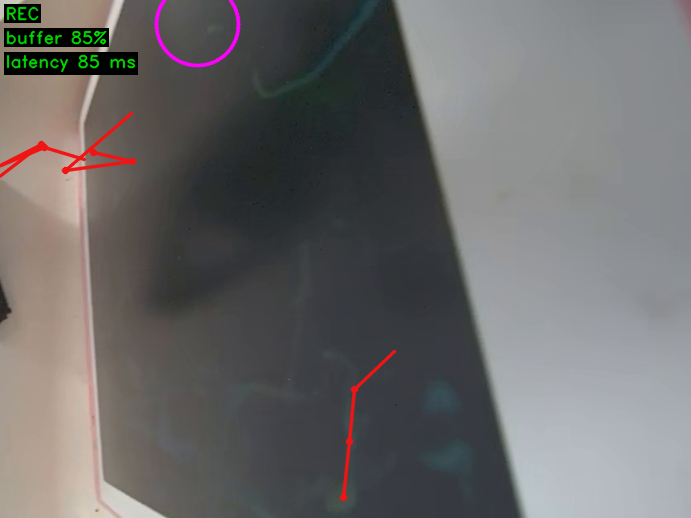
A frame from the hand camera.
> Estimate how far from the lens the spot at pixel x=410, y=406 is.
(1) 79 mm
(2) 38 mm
1
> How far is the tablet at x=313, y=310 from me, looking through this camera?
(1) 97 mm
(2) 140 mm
1
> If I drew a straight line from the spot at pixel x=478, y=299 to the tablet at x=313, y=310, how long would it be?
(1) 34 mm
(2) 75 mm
1
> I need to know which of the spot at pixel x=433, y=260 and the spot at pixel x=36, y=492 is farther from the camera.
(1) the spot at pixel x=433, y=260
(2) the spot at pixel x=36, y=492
2
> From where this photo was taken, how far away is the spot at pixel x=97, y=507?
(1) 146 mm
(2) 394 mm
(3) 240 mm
3
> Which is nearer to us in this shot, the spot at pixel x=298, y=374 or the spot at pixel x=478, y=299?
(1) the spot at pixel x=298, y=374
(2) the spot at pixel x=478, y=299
2
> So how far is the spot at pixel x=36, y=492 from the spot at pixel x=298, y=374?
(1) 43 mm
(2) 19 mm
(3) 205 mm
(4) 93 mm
3
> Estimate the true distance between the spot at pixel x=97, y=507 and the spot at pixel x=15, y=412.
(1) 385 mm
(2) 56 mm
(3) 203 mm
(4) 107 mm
2
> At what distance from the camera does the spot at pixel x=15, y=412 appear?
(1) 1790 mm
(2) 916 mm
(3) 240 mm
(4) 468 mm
3
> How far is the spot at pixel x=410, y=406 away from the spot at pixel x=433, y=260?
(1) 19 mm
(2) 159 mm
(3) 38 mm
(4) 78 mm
1
